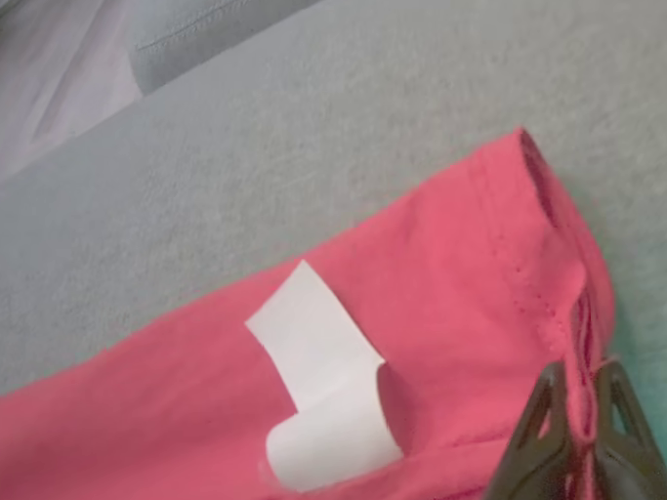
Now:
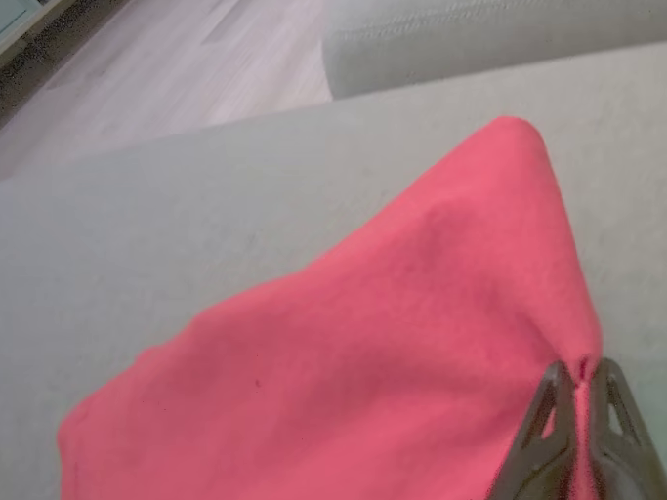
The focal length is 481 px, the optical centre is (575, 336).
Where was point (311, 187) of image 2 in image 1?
[115, 161]
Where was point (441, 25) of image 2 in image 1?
[245, 8]
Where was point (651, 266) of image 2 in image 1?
[461, 94]
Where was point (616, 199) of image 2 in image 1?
[417, 54]
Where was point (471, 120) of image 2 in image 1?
[267, 48]
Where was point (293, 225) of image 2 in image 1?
[101, 198]
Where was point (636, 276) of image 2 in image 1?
[447, 107]
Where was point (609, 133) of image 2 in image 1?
[403, 7]
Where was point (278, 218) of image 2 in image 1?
[86, 198]
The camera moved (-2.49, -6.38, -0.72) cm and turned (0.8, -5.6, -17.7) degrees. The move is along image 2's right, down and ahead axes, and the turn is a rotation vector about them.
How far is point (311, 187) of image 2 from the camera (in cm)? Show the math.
Match in image 1: (115, 161)
Lens distortion: too large to triangulate
Estimated depth ~ 25.3 cm
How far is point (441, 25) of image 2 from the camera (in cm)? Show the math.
Match in image 1: (245, 8)
Lens distortion: too large to triangulate
Estimated depth ~ 45.0 cm
